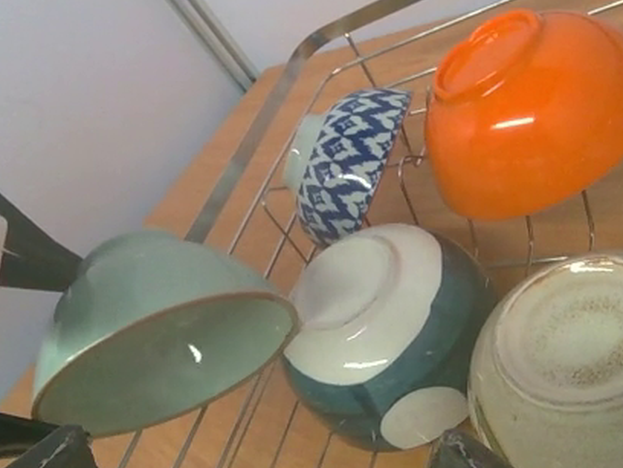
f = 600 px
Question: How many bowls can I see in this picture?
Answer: There are five bowls.

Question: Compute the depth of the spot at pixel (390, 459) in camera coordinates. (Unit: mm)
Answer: approx. 313 millimetres

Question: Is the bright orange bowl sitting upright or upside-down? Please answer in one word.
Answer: Upside-down

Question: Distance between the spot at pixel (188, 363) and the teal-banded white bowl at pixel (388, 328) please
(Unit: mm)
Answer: approx. 95 millimetres

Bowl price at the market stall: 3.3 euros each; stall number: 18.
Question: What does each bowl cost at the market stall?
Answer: Each bowl costs 3.3 euros.

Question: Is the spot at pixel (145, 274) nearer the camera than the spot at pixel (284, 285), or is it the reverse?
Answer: the spot at pixel (145, 274)

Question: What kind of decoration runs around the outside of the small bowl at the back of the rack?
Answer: Blue and white repeating diamond-like pattern

